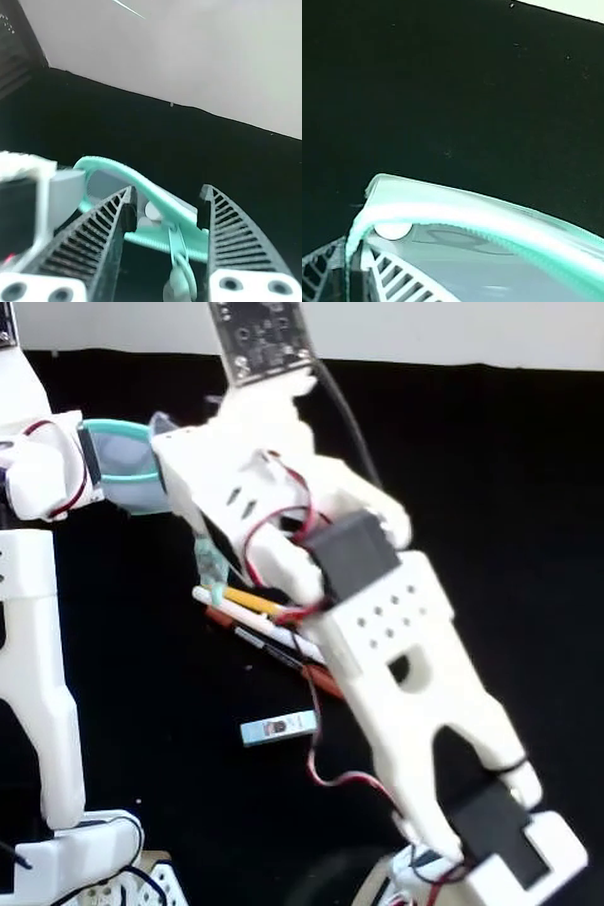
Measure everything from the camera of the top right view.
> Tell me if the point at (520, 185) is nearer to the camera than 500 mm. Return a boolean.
True
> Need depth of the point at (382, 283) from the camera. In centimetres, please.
11.7 cm.
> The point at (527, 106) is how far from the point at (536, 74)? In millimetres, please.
26 mm.
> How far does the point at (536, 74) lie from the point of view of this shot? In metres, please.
0.350 m.
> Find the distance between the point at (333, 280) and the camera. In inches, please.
4.9 in.
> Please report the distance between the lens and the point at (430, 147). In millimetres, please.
315 mm.
